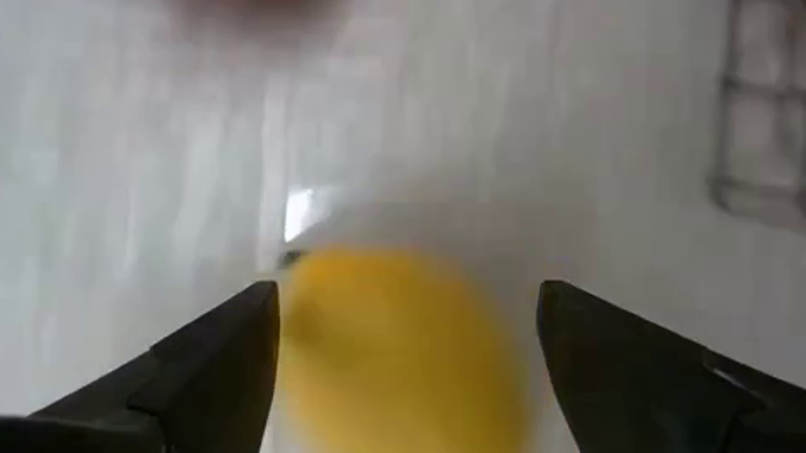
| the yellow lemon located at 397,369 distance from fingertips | 3 centimeters. |
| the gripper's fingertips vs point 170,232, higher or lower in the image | Lower. |
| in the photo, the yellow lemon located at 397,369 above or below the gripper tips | Below. |
